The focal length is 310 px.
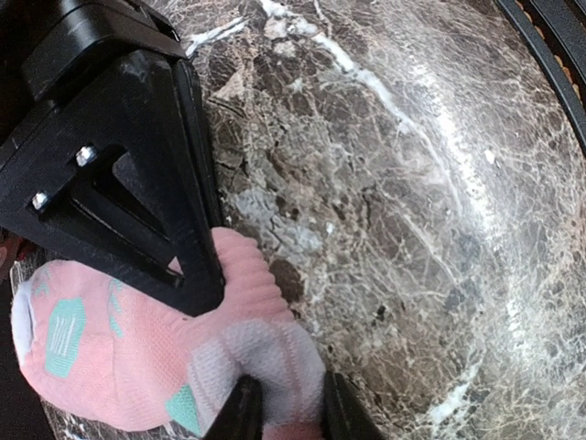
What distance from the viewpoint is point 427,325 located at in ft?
0.317

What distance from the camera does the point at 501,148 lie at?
0.092m

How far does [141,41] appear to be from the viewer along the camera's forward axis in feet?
0.180

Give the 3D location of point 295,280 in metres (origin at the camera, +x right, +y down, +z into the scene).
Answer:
(0.004, 0.021, 0.113)

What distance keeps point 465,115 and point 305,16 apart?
0.081 metres

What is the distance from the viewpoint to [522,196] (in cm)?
8.8

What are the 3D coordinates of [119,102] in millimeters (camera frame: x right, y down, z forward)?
(-35, -25, 57)

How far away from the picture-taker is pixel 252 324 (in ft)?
0.287

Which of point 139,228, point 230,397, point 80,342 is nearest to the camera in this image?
point 230,397

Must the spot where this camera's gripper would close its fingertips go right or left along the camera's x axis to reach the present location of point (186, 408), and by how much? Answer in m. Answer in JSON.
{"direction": "left", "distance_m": 0.038}

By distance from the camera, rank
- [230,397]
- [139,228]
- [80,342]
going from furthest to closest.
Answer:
[80,342], [139,228], [230,397]

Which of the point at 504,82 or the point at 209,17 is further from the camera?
the point at 209,17

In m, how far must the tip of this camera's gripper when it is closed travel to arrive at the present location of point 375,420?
0.038

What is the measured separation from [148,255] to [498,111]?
0.132 meters

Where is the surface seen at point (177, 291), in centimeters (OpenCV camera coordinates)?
(-3.4, 2.2, 9.3)

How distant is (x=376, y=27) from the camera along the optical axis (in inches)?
4.30

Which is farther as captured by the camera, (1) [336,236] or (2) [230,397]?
(1) [336,236]

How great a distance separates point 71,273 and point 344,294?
13.9 centimetres

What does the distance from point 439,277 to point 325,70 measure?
89mm

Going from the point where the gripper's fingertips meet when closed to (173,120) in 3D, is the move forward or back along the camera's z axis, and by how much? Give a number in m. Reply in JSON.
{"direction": "back", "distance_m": 0.025}

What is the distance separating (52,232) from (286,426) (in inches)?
3.41

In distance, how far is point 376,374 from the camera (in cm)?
10.1

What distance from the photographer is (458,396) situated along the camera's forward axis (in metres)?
0.090

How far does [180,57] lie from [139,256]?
0.064 metres

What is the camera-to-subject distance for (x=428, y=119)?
3.99 inches

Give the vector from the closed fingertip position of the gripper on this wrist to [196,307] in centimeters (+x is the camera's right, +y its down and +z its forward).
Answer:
(-3.1, -2.7, 0.2)
